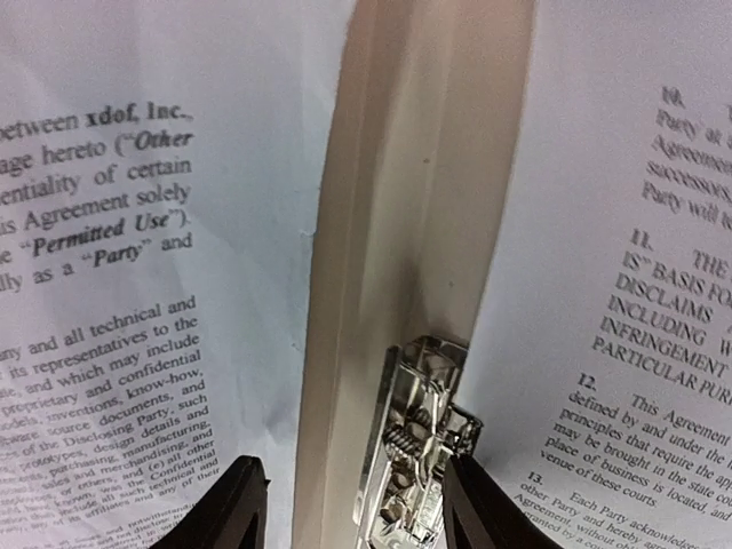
Which of the two, pixel (161,469) or pixel (626,533), is further from the camera?
=> Pixel (161,469)
Range to pixel (535,348)?
=> 7.8 cm
How far back is pixel (410,506) relative to pixel (551,375), as seen by the camera?
=> 3.8 cm
Pixel (490,376) to pixel (626,533), how far?
=> 5.6 cm
